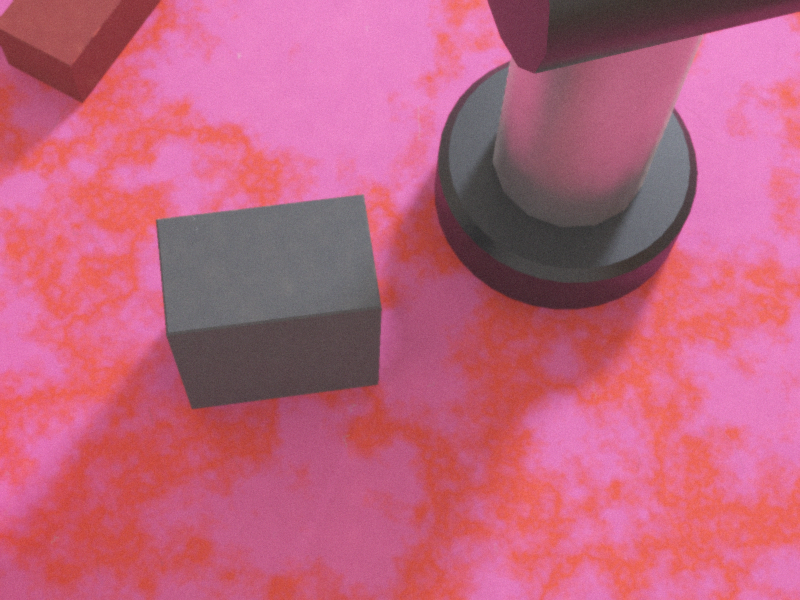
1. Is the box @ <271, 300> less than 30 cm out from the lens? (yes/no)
No.
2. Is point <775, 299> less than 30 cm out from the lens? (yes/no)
No.
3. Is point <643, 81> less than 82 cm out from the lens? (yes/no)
Yes.
